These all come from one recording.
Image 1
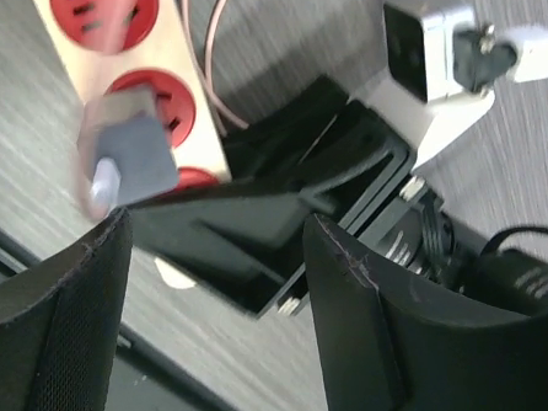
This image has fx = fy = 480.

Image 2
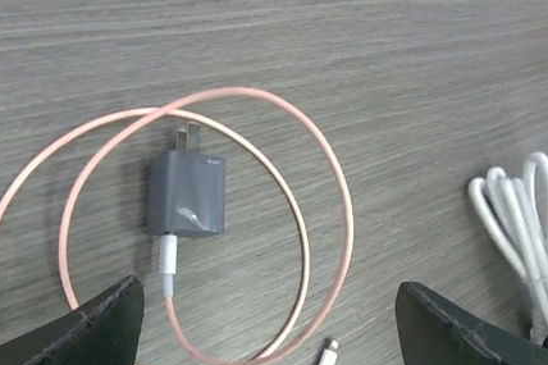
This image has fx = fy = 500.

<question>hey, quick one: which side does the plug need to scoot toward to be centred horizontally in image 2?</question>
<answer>Right</answer>
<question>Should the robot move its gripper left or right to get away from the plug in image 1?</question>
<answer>Left</answer>
